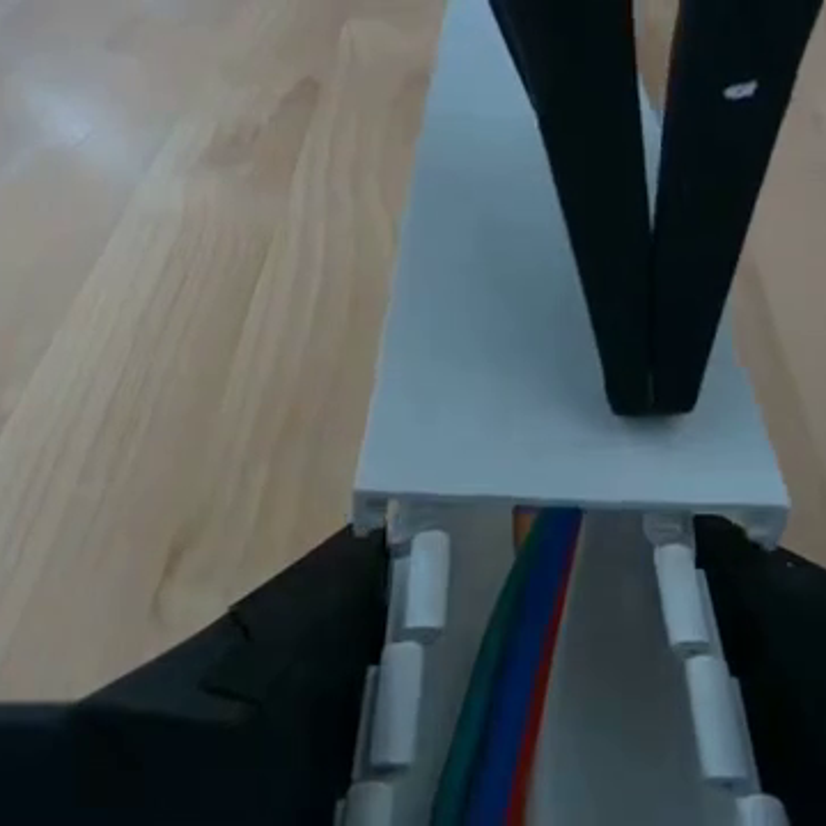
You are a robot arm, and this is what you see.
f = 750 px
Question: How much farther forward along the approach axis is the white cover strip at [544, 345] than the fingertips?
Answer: About 0.009 metres along the axis.

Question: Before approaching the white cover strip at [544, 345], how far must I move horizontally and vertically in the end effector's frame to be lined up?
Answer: Move 0.001 metres left and 0.029 metres up.

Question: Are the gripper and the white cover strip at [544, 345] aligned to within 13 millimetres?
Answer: No.

